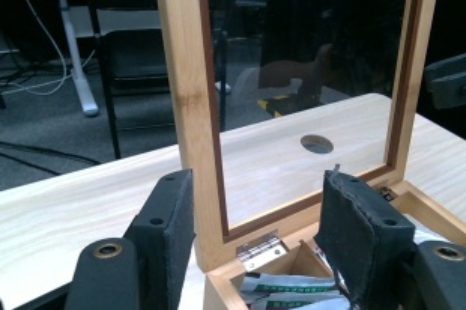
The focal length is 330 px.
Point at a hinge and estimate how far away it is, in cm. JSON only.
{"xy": [263, 250], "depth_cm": 24.7}
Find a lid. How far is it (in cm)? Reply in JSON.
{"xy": [319, 66], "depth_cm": 23.1}
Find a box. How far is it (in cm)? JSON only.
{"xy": [235, 224], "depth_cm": 23.9}
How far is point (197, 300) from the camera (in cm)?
29.1
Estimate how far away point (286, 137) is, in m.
0.24
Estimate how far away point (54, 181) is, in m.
0.38
